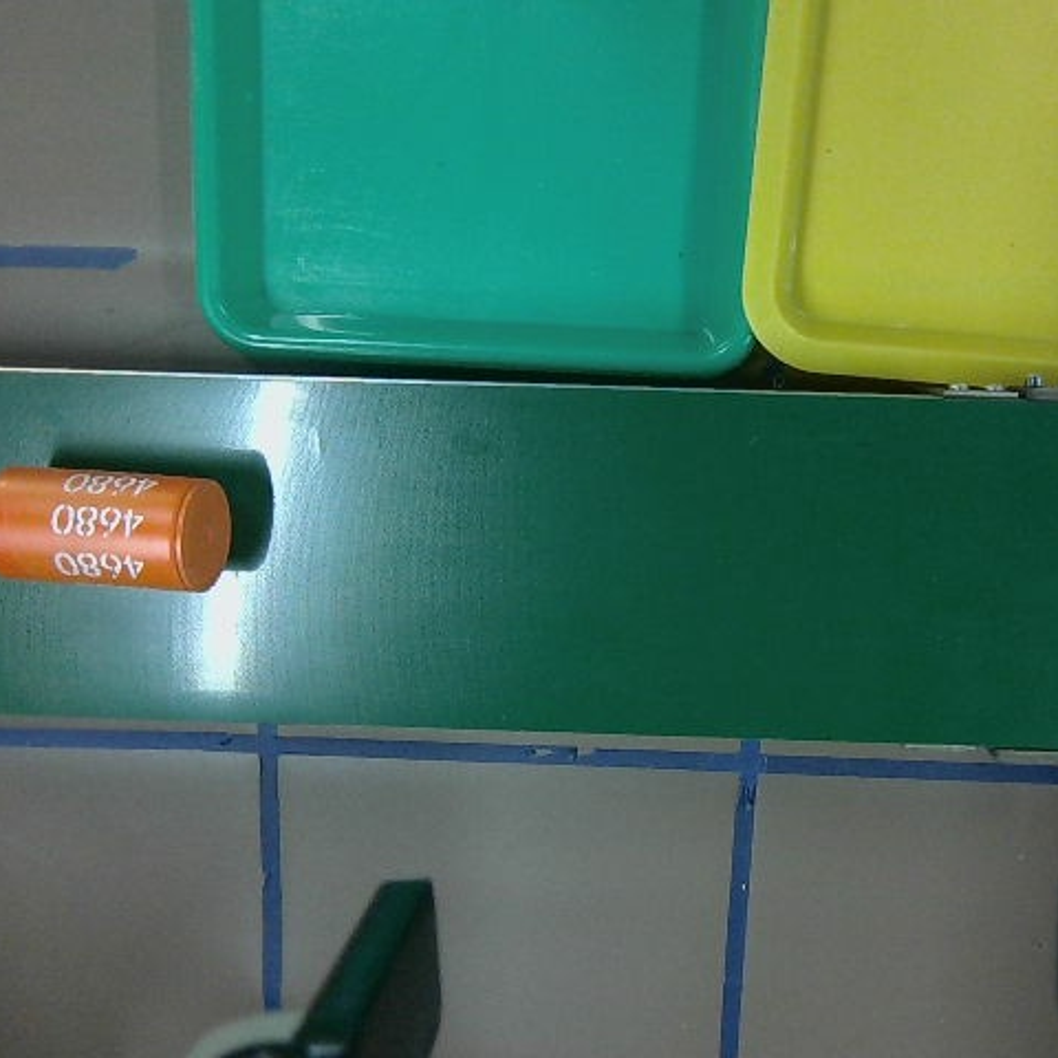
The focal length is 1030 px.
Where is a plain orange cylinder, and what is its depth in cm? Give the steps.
Position in the image: (67, 527)
Opposite edges: (99, 585), (107, 473)
Apparent span = sqrt((107 - 99)**2 + (585 - 473)**2) = 112 px
True span ~ 4.5 cm
Distance = focal length * true span / apparent span = 1030 * 4.5 / 112 = 41.4 cm
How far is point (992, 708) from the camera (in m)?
0.438
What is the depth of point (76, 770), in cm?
52.2
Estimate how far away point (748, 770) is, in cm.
51.8
